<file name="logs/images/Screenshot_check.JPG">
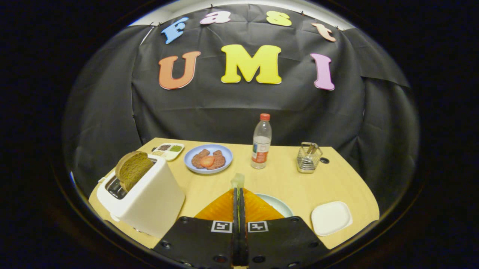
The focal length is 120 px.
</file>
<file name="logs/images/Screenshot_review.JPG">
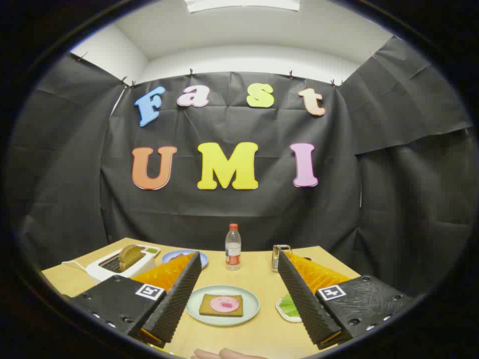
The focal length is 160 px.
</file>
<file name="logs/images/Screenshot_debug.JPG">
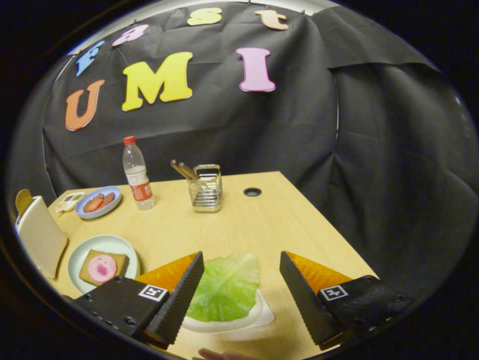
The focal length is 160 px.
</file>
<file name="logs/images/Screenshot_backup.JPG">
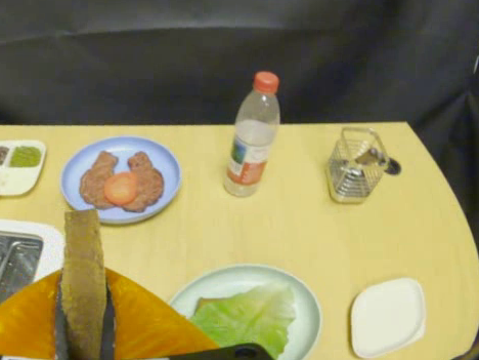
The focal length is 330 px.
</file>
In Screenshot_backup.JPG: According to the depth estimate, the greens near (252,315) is 37.2 cm from the camera.
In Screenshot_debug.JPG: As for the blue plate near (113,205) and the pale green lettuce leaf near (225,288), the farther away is the blue plate.
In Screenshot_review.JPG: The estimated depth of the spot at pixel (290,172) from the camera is 94.1 cm.
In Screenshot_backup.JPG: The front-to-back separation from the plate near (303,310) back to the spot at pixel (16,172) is 9.1 cm.
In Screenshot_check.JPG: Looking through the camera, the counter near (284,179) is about 39.0 cm away.
